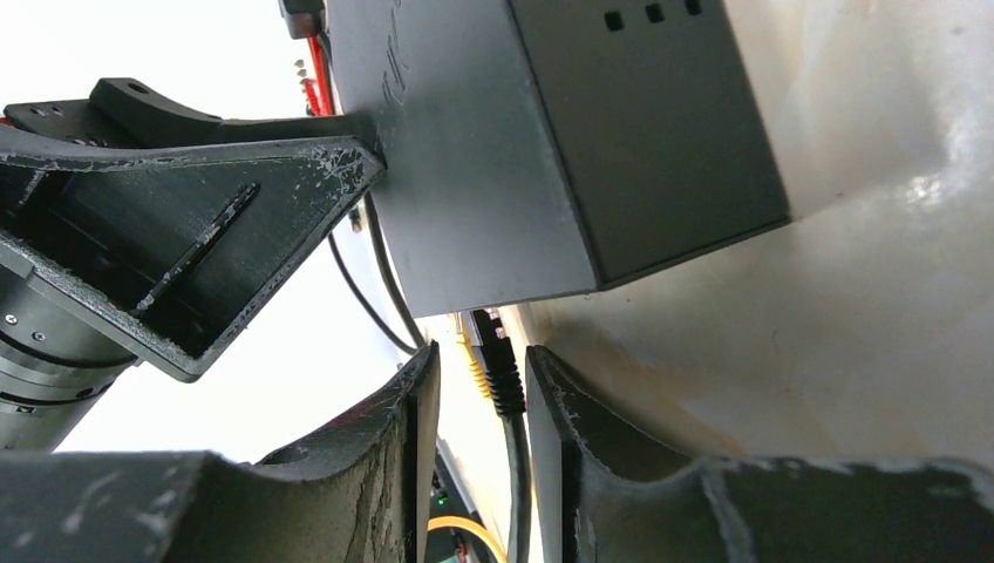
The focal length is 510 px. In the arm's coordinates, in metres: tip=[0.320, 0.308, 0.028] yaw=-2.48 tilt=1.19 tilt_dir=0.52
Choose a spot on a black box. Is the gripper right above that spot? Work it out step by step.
Black box: at (574, 146)
Where the gripper would land: (483, 354)
Gap right in the picture ≈ 0.052 m
Gap up in the picture ≈ 0.093 m
Picture right, in the arm's axes = (cos(yaw), sin(yaw)) = (cos(-2.48), sin(-2.48)) = (-0.789, -0.614)
Picture up, in the arm's axes = (-sin(yaw), cos(yaw)) = (0.614, -0.789)
Move = gap right · picture right + gap up · picture up = 0.052 · (-0.789, -0.614) + 0.093 · (0.614, -0.789) = (0.016, -0.105) m
Target = tip + move = (0.320, 0.308) + (0.016, -0.105) = (0.336, 0.203) m
Distance to move = √(0.016² + (-0.105)²) = 0.106 m
Lined up (within 0.02 m)? 0.106 ≥ 0.02, so no
